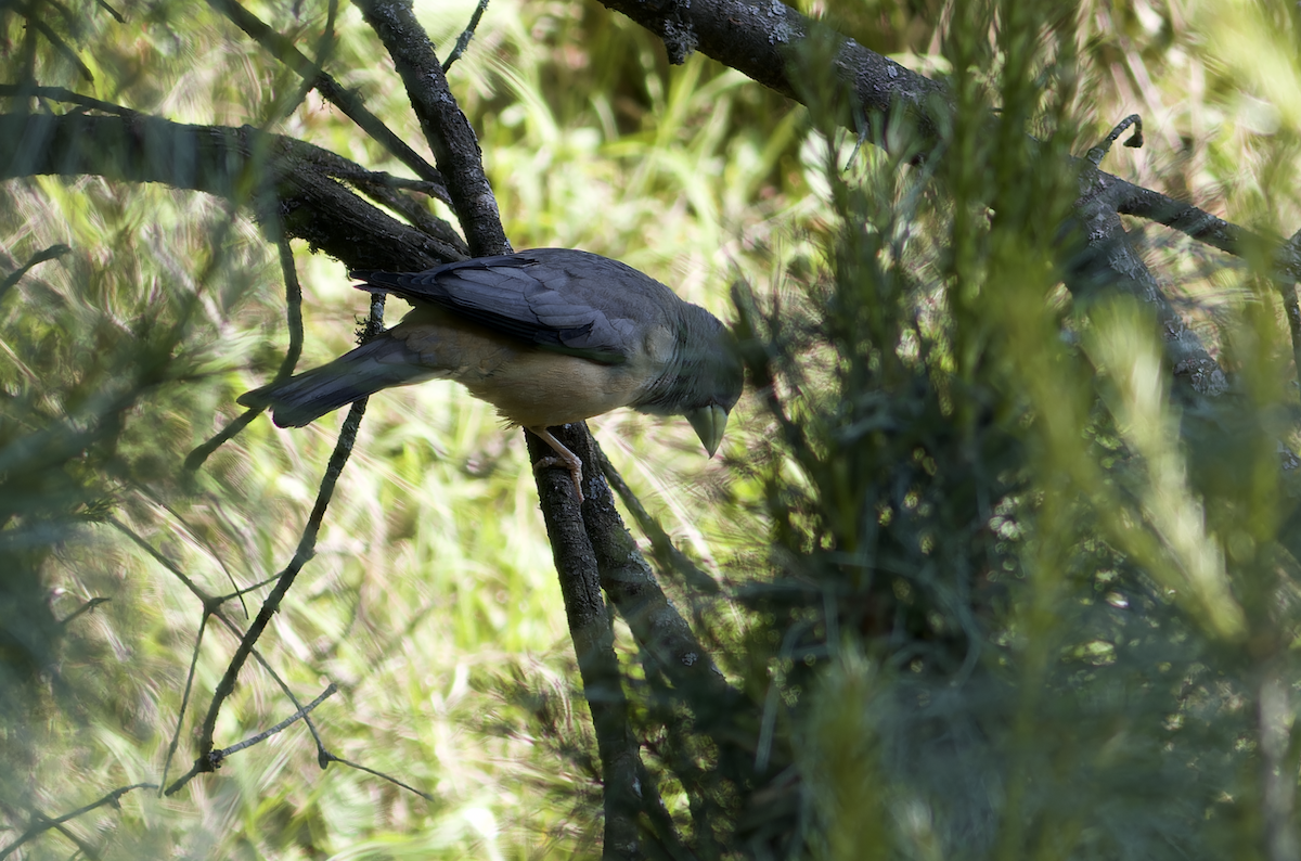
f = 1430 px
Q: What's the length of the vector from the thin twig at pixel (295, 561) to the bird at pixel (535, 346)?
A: The distance is about 16.4 centimeters.
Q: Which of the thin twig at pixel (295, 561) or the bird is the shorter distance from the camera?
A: It's the thin twig.
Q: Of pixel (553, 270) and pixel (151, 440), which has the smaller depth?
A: pixel (151, 440)
